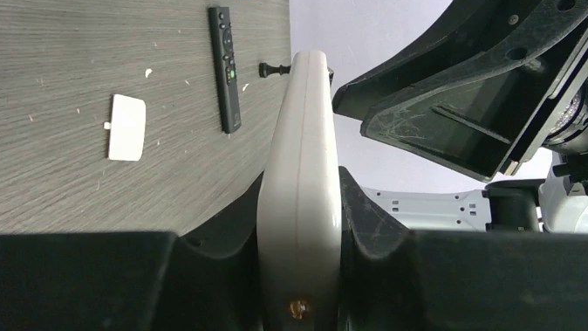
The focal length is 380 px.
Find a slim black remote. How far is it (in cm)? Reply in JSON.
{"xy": [219, 17], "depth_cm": 43.0}
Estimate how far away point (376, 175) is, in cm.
88.0
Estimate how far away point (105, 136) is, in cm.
27.2
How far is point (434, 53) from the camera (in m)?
0.204
